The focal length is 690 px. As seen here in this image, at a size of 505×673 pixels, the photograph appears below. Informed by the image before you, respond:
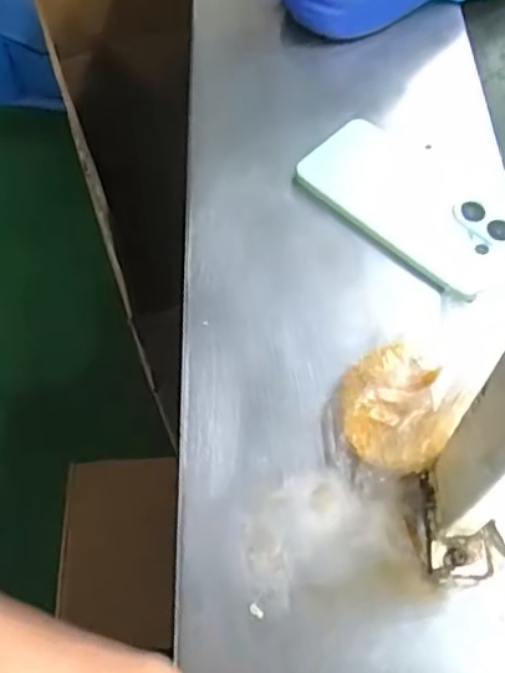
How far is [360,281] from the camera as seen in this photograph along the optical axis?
46.6 cm

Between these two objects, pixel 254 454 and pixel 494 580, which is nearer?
pixel 494 580

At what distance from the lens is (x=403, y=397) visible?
1.284 feet

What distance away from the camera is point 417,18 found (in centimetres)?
58.5

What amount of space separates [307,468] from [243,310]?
11.7 centimetres

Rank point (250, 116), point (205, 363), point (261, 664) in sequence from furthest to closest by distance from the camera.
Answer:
point (250, 116) → point (205, 363) → point (261, 664)

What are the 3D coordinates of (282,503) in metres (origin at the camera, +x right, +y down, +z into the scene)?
(0.018, 0.094, 0.398)

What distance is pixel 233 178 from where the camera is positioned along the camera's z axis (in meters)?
0.511

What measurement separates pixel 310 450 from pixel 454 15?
16.54 inches

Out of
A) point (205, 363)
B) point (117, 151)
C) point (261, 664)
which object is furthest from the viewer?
point (117, 151)

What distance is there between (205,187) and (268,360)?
147 mm

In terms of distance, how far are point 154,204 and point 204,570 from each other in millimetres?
1039

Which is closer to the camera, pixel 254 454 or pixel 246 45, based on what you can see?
pixel 254 454

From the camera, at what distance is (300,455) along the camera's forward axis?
1.336 ft

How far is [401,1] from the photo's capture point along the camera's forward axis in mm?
566

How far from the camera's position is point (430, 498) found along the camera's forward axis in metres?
0.392

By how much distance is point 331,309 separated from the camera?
17.99 inches

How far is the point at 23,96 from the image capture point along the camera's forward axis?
53.91 inches

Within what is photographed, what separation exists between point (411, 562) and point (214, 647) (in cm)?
11.2

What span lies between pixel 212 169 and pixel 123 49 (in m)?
0.677

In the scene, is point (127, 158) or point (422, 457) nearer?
point (422, 457)

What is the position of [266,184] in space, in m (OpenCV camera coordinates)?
(0.011, -0.112, 0.508)

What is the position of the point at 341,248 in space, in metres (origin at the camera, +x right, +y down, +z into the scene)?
(0.062, -0.062, 0.480)
